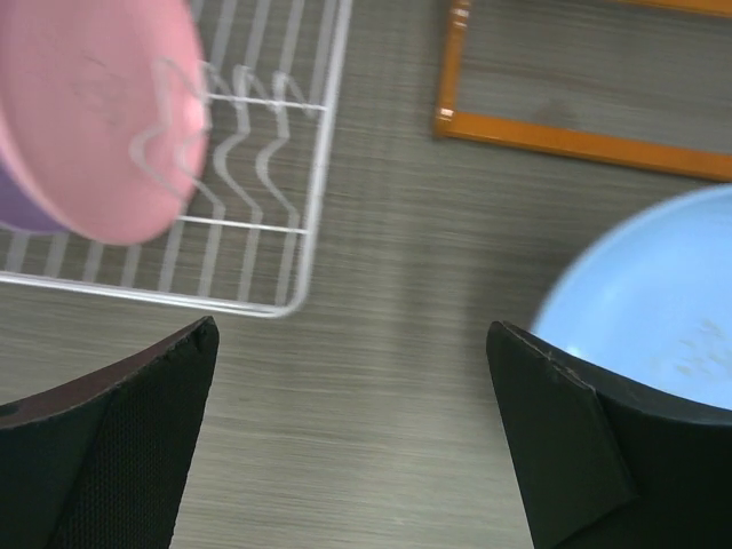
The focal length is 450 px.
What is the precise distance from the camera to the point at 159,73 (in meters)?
0.327

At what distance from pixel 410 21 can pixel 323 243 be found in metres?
0.232

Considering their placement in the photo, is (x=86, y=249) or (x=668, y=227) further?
(x=86, y=249)

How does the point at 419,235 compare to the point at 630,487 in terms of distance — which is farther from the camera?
the point at 419,235

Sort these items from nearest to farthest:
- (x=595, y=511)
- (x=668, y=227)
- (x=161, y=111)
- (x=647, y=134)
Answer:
(x=595, y=511)
(x=668, y=227)
(x=161, y=111)
(x=647, y=134)

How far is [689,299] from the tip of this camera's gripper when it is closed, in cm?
19.7

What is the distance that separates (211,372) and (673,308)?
0.235m

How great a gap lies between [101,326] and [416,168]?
0.946 feet

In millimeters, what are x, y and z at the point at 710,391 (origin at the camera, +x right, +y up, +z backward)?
(192, -64, -248)

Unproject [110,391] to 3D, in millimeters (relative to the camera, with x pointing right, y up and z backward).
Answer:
(-49, -22, -86)

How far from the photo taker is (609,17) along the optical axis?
16.78 inches

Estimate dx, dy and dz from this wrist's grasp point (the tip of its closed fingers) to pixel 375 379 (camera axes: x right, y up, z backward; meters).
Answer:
(0.010, -0.061, -0.201)

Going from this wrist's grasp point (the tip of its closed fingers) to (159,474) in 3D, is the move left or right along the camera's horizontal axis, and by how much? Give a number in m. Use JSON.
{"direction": "left", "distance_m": 0.045}

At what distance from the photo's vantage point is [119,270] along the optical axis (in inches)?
14.16

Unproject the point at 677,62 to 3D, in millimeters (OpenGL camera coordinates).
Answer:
(292, 202, -418)

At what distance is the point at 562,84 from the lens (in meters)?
0.409

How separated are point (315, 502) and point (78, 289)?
247mm

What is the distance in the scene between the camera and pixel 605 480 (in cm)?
8.1

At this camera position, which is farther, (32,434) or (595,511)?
(595,511)

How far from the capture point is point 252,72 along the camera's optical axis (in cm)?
40.2

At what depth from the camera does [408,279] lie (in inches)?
14.50

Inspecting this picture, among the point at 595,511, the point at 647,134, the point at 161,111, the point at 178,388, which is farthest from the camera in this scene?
the point at 647,134

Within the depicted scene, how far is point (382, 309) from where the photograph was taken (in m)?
0.362

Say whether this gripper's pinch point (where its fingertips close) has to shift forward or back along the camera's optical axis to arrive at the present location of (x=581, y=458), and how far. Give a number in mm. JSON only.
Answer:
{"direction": "back", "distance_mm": 60}

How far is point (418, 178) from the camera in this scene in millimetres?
387

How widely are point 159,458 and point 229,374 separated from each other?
25.2cm

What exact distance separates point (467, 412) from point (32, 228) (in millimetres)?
324
